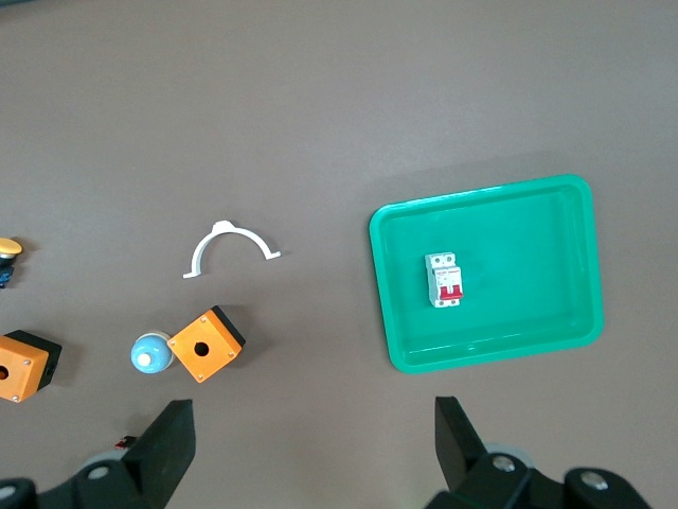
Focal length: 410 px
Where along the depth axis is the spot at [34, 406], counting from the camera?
About 66.8 centimetres.
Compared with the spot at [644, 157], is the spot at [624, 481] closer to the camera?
Yes.
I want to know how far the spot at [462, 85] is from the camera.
About 60.4 centimetres.
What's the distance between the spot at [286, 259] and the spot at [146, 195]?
About 23.5 centimetres.
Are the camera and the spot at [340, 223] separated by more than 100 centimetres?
No.
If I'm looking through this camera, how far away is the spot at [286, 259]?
About 63.8 centimetres.
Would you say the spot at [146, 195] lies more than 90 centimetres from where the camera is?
No.
